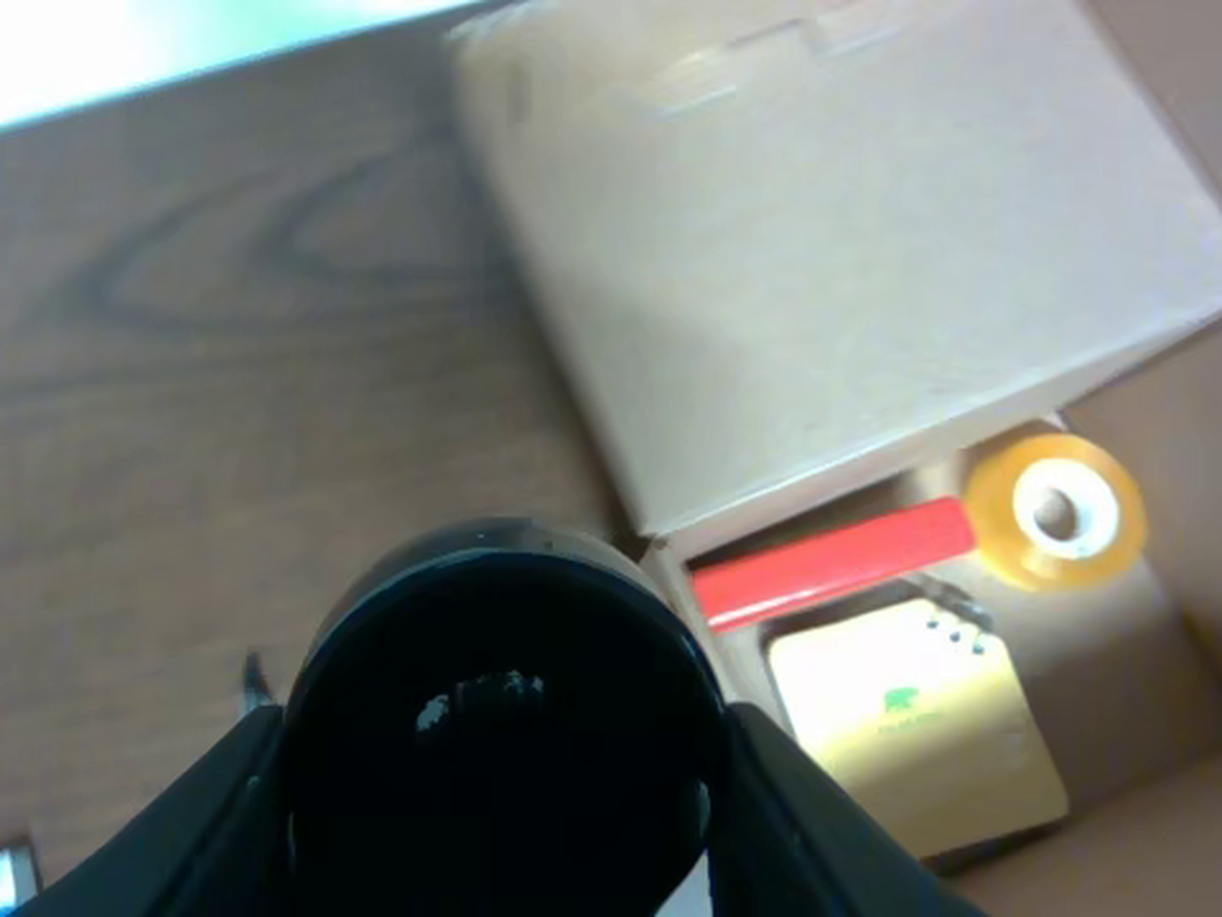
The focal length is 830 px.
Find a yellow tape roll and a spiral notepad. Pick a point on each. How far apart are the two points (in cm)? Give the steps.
Yellow tape roll: pixel (1055, 497), depth ≈ 31.7 cm
Spiral notepad: pixel (894, 678), depth ≈ 29.2 cm
Offset across the image ≈ 9.8 cm
Depth offset = 31.7 − 29.2 = 2.5 cm
Straight-line distance = √(offset across the image² + depth offset²) = √(9.8² + 2.5²) = 10.1 cm
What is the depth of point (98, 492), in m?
0.331
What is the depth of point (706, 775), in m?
0.086
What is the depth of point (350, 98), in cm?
37.9
